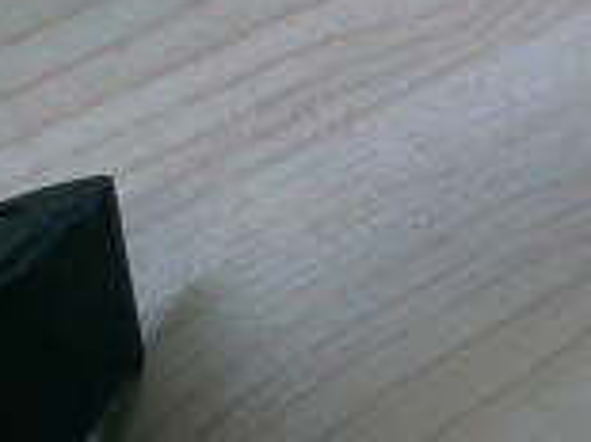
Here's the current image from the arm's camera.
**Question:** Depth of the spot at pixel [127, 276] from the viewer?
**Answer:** approximately 92 millimetres

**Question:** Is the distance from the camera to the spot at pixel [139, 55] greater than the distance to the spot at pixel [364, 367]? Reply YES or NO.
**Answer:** YES

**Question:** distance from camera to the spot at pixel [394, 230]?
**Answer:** approximately 104 millimetres

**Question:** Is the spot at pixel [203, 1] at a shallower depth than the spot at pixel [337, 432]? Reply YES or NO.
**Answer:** NO

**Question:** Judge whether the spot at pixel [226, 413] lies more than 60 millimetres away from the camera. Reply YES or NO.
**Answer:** YES

